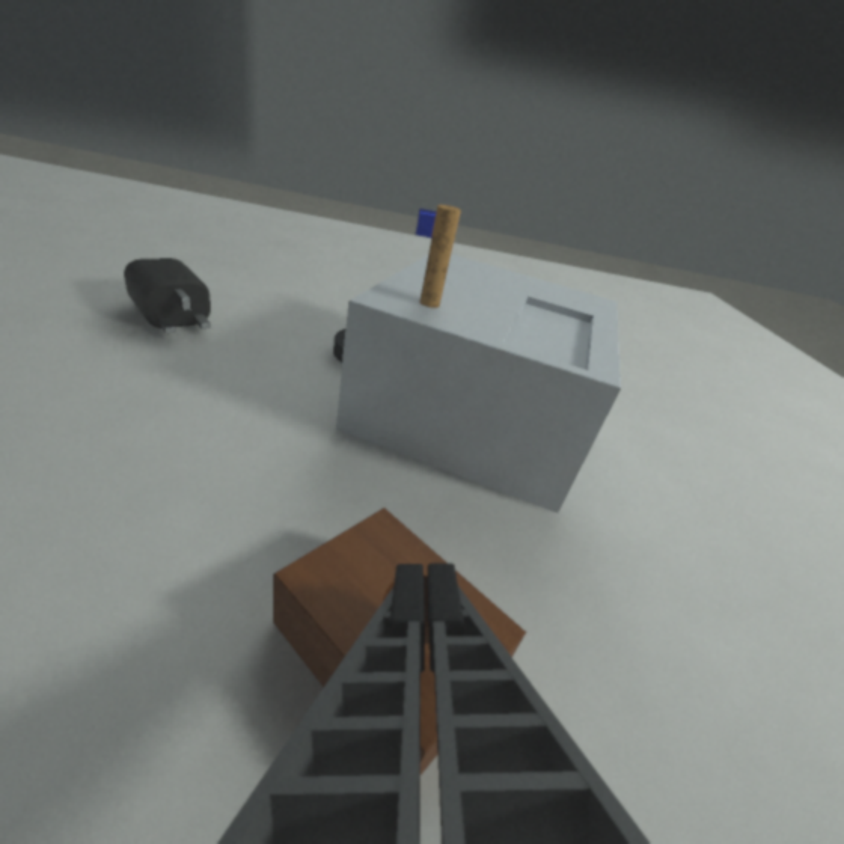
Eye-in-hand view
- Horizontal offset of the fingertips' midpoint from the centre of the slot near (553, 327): 152 mm
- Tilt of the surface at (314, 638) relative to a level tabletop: 90 degrees
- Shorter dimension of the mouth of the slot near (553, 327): 39 mm
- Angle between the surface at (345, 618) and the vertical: 90 degrees
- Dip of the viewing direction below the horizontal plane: 34 degrees
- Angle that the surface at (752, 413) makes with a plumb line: 90 degrees
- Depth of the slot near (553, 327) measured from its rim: 5 mm
